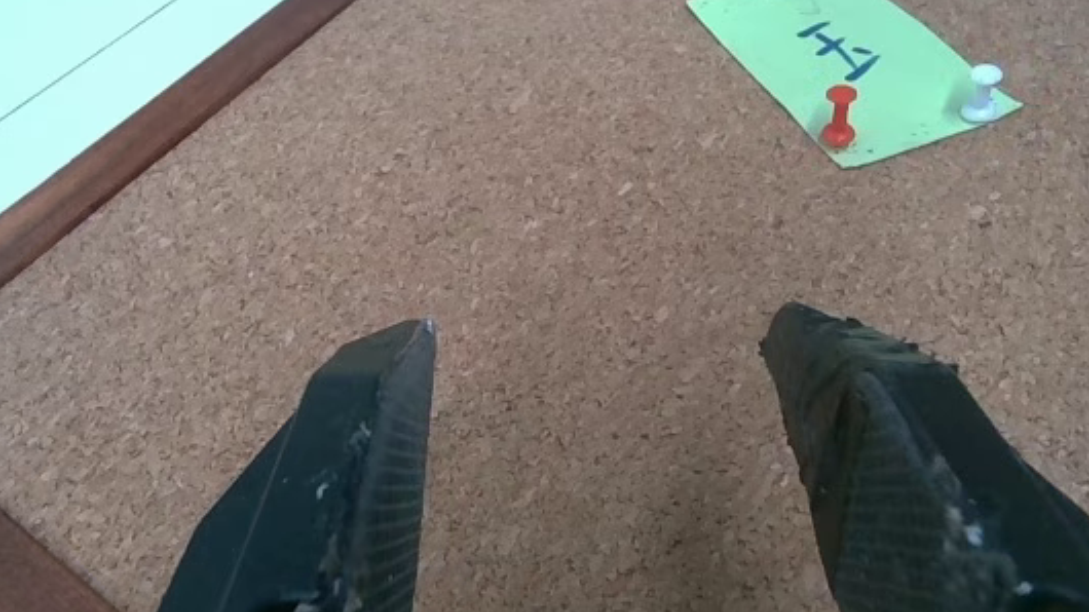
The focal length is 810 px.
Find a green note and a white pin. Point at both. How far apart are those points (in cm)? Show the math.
Green note: at (812, 37), depth ≈ 21.4 cm
White pin: at (981, 109), depth ≈ 18.9 cm
Difference across the image ≈ 4.0 cm
Depth difference = 21.4 − 18.9 = 2.5 cm
Straight-line distance = √(difference across the image² + depth difference²) = √(4.0² + 2.5²) = 4.7 cm
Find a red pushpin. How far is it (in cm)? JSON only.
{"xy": [839, 134], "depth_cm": 18.7}
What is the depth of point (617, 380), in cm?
15.5
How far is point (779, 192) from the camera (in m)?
0.182
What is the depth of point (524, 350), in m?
0.160
